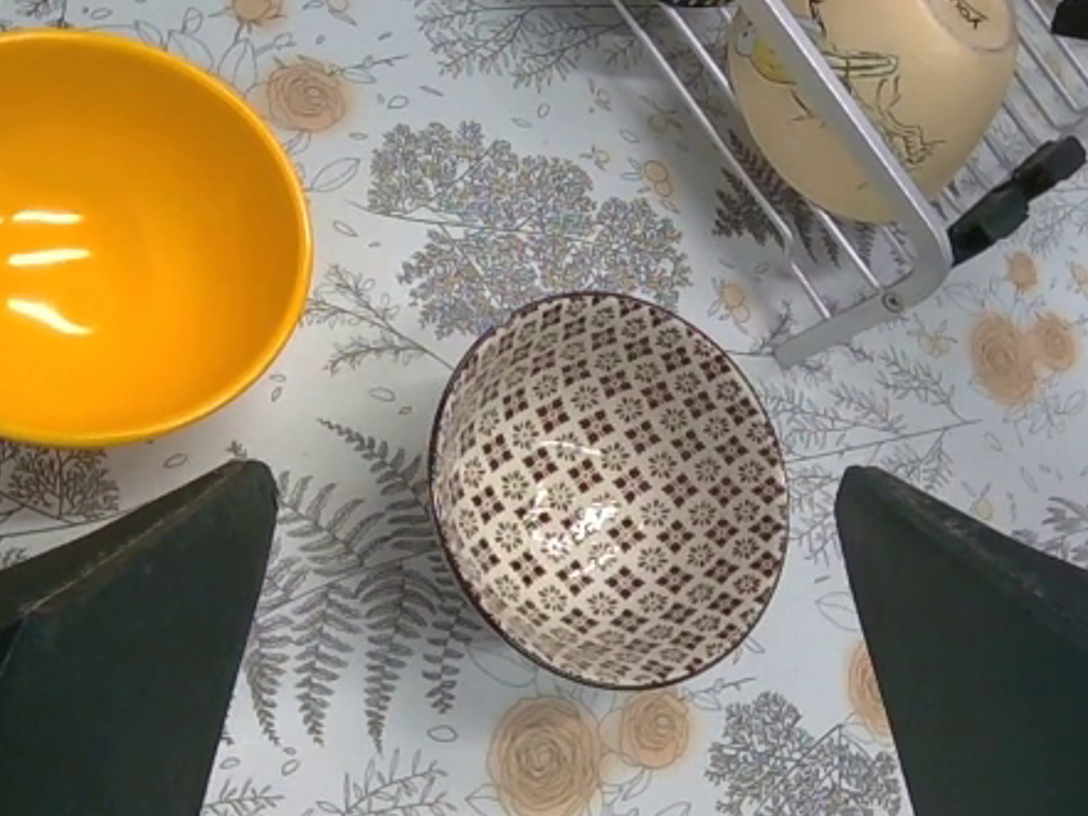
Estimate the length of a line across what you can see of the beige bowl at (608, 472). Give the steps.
Actual size ≈ 11.3 cm
Edge pixels: (608, 297), (608, 686)
Size in the image = 686 - 297 = 389 px
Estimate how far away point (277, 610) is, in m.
0.287
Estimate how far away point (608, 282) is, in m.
0.371
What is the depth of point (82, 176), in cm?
27.1
